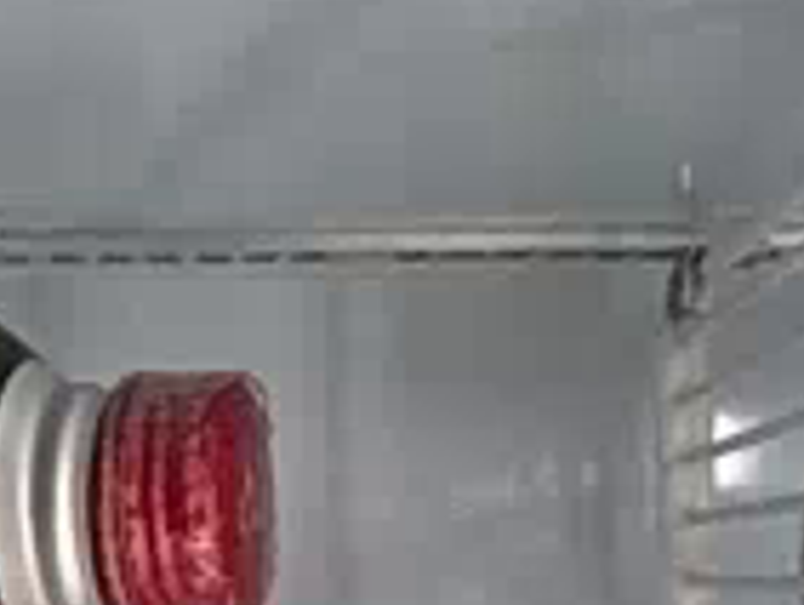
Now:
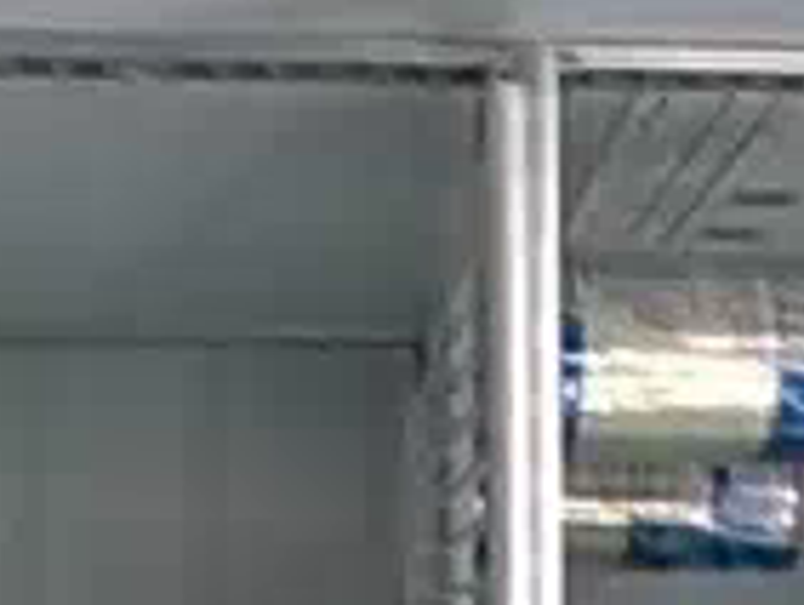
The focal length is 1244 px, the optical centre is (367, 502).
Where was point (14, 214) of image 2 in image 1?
out of view
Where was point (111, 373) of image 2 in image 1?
[164, 307]
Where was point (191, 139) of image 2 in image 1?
out of view
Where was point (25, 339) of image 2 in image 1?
[23, 253]
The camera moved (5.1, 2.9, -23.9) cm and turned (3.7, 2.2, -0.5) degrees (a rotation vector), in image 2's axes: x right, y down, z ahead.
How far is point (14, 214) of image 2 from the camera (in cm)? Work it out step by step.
In image 1: out of view, so can't triangulate
Estimated depth ≈ 43.4 cm
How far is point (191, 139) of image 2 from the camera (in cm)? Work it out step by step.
In image 1: out of view, so can't triangulate
Estimated depth ≈ 36.7 cm
